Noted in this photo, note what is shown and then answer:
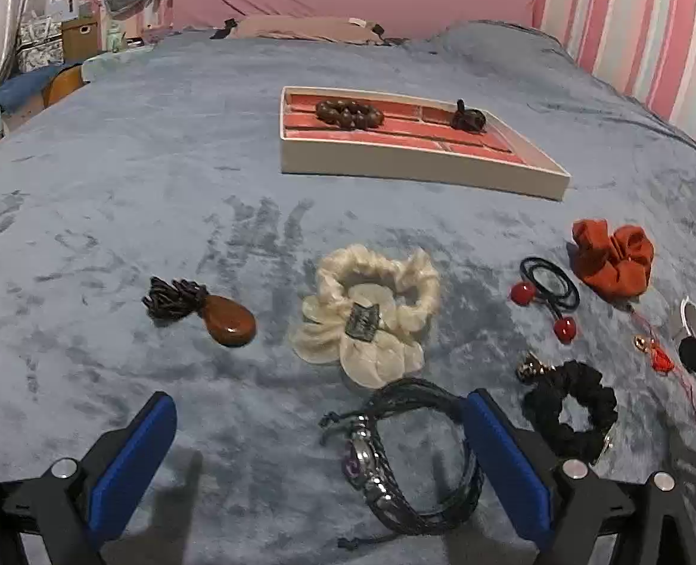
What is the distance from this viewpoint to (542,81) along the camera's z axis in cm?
87.7

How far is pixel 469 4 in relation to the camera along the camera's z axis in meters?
1.497

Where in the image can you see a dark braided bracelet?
[412,459]

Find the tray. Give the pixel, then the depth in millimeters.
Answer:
[412, 173], 340 millimeters

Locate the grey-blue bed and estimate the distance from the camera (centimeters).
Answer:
(90, 206), 25.4 centimeters

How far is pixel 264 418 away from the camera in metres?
0.155

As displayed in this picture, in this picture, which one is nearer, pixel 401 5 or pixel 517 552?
pixel 517 552

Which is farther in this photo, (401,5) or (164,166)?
(401,5)

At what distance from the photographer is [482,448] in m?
0.098

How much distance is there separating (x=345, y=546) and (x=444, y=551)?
40 mm

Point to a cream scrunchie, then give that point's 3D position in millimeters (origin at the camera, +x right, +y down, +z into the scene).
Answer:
(367, 313), at (10, 16, 188)

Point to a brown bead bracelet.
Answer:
(350, 114)

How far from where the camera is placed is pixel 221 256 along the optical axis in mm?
229

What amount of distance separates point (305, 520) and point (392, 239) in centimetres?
19.3

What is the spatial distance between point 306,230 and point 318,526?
0.195m

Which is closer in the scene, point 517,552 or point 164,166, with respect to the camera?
point 517,552

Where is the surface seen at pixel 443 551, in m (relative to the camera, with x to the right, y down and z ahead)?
(0.041, 0.106, 0.114)

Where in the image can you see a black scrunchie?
[573,417]

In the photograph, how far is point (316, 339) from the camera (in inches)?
7.06

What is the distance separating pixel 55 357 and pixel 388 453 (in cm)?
18.0

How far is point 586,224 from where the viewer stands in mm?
250

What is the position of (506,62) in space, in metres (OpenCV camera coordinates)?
(0.578, -0.773, 1.045)

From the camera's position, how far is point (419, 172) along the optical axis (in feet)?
1.116
